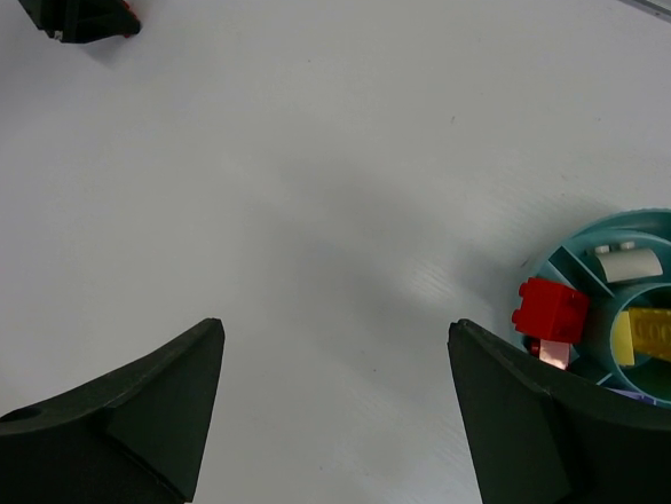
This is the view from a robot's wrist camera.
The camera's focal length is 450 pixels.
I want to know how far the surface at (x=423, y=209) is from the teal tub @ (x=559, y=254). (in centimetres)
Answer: About 13.2 cm.
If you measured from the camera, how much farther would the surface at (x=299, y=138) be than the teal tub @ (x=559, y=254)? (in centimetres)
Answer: About 14.5 cm.
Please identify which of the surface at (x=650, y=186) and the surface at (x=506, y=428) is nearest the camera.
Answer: The surface at (x=506, y=428).
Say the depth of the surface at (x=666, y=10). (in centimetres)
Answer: About 34.5 cm.
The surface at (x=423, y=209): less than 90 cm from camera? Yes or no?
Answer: Yes.
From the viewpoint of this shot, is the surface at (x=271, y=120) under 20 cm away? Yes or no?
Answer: No.
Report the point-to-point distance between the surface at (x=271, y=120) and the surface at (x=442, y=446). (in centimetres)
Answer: About 32.4 cm.
